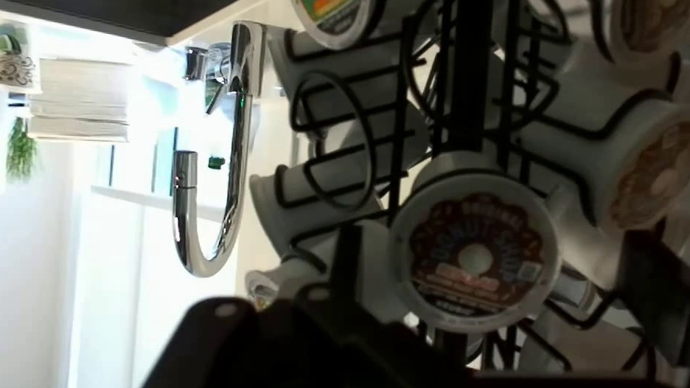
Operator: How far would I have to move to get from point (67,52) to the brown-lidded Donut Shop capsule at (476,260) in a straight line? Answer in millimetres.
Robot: roughly 1309 mm
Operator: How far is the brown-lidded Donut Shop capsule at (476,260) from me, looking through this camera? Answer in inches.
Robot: Around 6.0 in.
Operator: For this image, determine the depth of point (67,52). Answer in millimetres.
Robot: Close to 1243 mm.
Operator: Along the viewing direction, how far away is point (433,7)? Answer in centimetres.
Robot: Point (433,7) sits about 21.3 cm away.
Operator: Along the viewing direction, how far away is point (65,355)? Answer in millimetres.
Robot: 2754 mm from the camera.
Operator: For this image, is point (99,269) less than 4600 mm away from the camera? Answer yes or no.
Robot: yes
